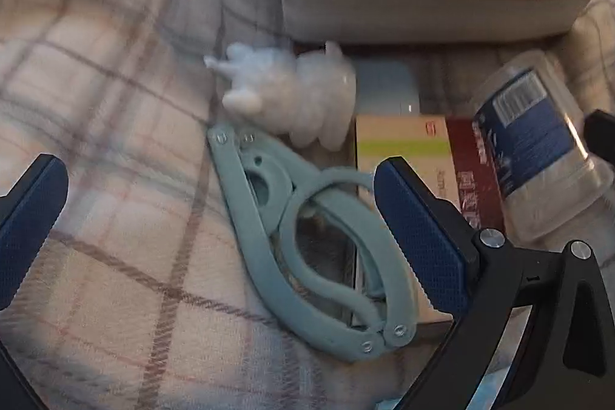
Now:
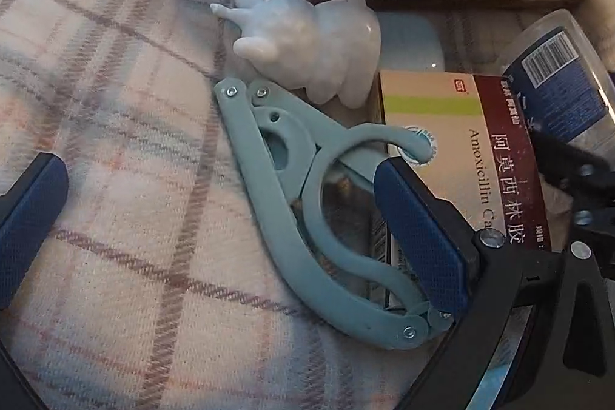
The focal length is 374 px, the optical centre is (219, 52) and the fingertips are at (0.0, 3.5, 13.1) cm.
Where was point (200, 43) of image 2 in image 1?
[196, 93]
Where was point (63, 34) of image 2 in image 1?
[76, 85]
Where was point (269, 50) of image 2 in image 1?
[254, 103]
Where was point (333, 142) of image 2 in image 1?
[307, 183]
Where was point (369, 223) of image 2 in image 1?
[343, 252]
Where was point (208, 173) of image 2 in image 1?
[201, 206]
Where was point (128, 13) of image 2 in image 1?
[132, 66]
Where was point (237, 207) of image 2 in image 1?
[224, 236]
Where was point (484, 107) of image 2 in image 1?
[452, 148]
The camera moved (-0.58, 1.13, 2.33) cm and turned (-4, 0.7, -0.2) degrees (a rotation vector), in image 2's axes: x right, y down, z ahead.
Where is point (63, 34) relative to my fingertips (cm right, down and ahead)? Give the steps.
Match in image 1: (76, 85)
Lens distortion: too large to triangulate
Depth ≈ 14.5 cm
Right of the camera ≈ -6.4 cm
Down from the camera ≈ -0.8 cm
From the fingertips = (right, down, depth) - fingertips = (-6.4, -0.8, 14.5) - (0.0, 3.5, 13.1) = (-6.4, -4.3, 1.4) cm
Between the fingers? no
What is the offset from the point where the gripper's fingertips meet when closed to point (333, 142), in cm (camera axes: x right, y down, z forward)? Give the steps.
Match in image 1: (307, 183)
Lens distortion: small
Without the rotation = (307, 183) rotated by (4, -0.7, 0.2) degrees = (300, 154)
Disparity in x = 300 - 333 = -33 px
Pixels from centre = 300 - 219 = 81 px
Depth = (focal length · move right - pixels from centre · move ahead) / disparity = (374 · (-0.58) - 81 · 2.33) / (-33) = (-216.92 - 188.73) / (-33) = -405.65 / (-33) = 12.3 cm
Right of the camera ≈ 4.0 cm
Down from the camera ≈ 3.1 cm
From the fingertips = (right, down, depth) - fingertips = (4.0, 3.1, 12.3) - (0.0, 3.5, 13.1) = (4.0, -0.4, -0.8) cm
Between the fingers? maybe
